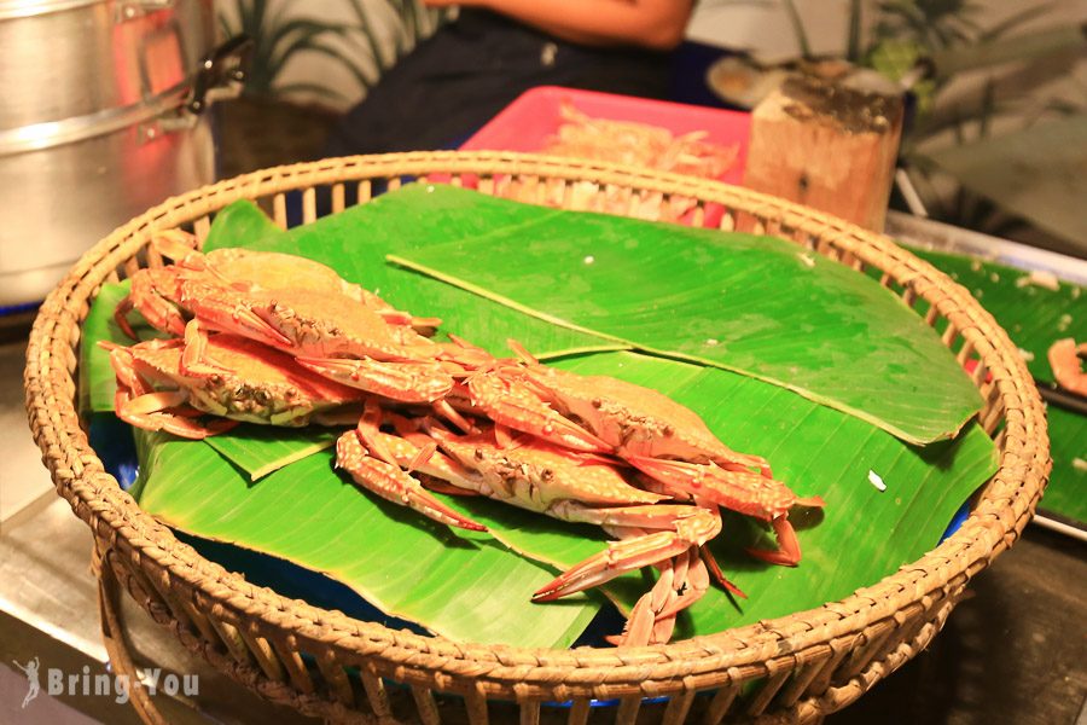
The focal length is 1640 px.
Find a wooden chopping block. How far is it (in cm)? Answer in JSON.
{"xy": [826, 149], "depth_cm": 115.0}
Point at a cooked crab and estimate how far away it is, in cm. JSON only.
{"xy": [547, 497], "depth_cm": 85.5}
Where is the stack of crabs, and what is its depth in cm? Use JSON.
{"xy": [443, 416], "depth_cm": 91.3}
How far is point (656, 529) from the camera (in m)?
0.843
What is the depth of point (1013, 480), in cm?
88.1
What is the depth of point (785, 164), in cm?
117.4
